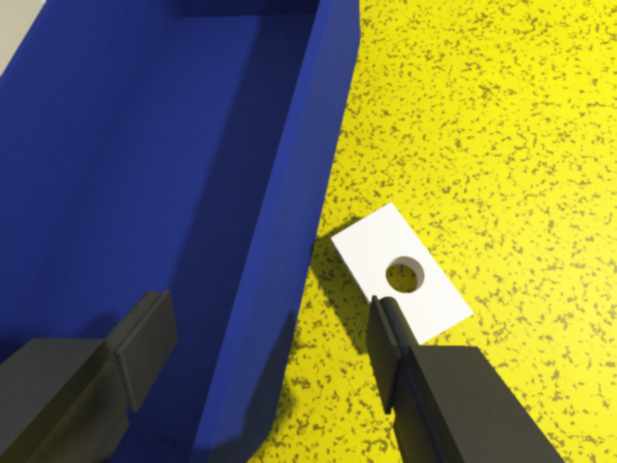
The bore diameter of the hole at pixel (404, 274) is 1.9cm.
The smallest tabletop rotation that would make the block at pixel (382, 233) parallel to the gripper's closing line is 60 deg.
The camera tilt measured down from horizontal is 70 deg.
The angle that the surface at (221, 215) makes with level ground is 0 deg.
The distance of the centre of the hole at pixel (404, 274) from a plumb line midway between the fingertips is 5.9cm.
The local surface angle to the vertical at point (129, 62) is 0 deg.
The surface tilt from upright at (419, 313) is 90 deg.
